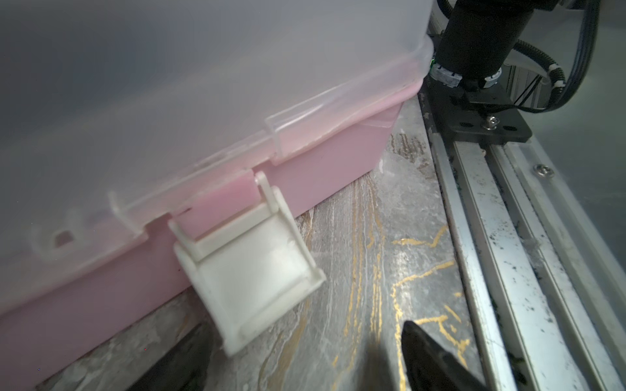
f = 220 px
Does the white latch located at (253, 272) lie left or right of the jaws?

left

